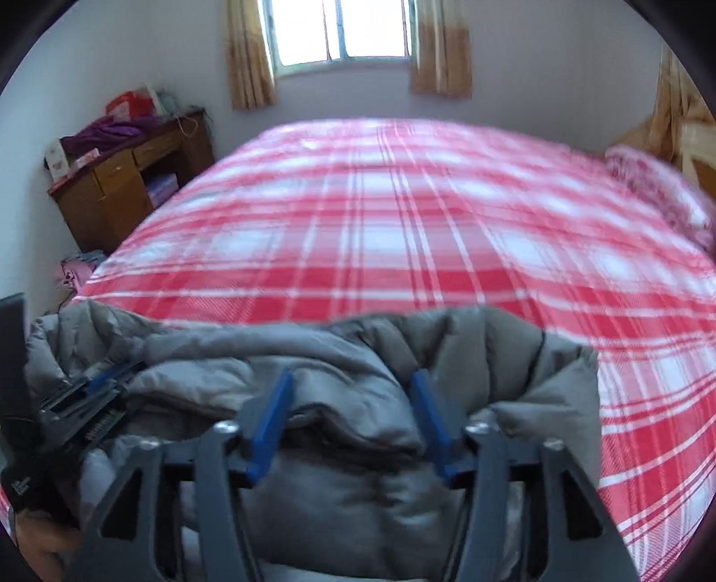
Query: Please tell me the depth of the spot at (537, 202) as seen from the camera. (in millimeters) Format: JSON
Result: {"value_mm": 343}
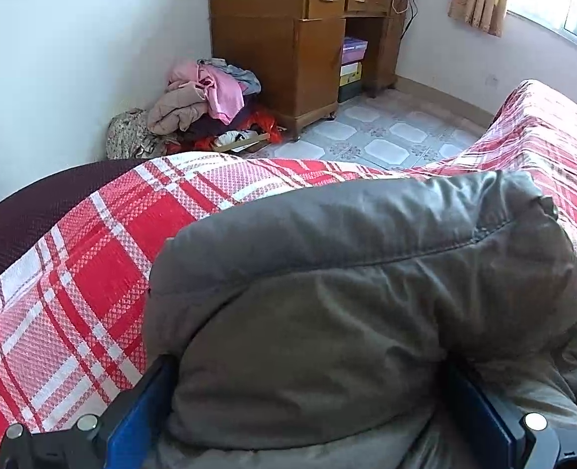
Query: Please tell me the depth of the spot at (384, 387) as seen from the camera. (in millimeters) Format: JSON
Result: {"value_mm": 83}
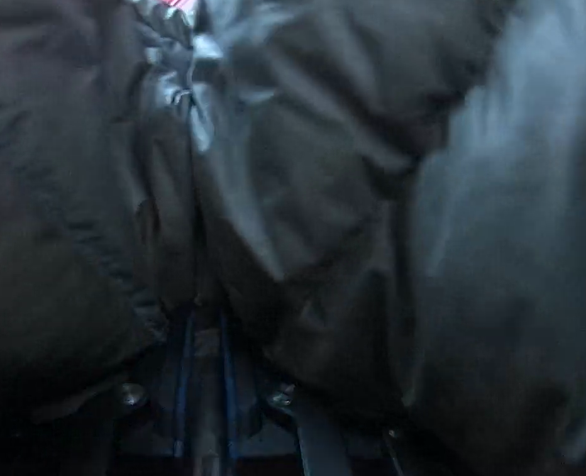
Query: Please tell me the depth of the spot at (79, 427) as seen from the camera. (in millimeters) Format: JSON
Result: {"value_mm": 59}
